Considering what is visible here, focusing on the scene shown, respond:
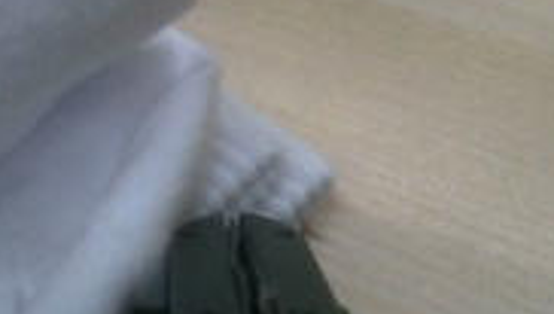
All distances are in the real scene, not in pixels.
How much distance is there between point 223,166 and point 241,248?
1.5 cm

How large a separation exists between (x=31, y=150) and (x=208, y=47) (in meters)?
0.044

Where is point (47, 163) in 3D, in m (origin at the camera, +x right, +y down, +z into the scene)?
(-0.034, 0.001, 0.095)

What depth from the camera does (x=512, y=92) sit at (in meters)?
0.121

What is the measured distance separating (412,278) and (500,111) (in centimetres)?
3.2

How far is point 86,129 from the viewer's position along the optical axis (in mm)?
97

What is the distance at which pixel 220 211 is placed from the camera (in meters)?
0.097

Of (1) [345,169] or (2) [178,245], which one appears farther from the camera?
(1) [345,169]

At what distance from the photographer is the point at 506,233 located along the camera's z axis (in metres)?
0.113

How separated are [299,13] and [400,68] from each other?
2.2cm

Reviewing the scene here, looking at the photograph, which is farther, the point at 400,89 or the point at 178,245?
the point at 400,89

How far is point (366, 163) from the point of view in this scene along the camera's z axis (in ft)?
0.391

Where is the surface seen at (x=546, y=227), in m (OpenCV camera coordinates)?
(0.042, 0.012, 0.113)

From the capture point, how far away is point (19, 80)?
0.077 m

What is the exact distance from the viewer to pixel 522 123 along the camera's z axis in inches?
4.67

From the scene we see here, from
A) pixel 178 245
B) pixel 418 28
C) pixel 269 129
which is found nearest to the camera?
pixel 178 245

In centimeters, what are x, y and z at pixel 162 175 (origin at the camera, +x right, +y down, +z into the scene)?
(-1.6, 0.2, 8.9)

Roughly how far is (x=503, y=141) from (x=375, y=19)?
0.031 m

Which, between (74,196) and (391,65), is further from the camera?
(391,65)

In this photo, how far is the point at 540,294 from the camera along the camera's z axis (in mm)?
109

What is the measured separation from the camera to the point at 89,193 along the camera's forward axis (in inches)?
3.69

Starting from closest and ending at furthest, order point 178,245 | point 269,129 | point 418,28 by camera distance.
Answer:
point 178,245 → point 269,129 → point 418,28

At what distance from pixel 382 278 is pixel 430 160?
22 millimetres
